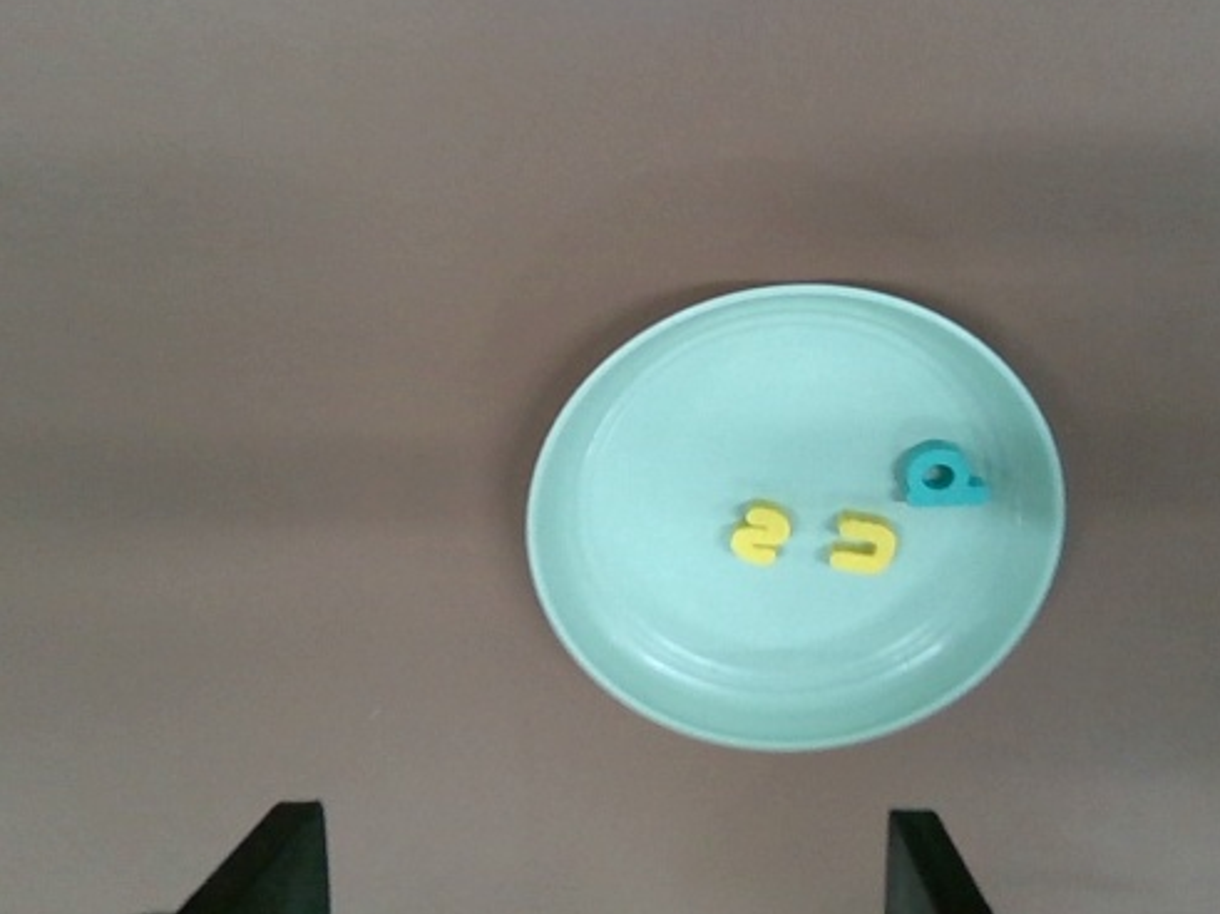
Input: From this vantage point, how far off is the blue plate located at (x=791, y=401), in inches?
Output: 14.0 in.
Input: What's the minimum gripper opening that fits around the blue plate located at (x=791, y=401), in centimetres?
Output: 19.7 cm.
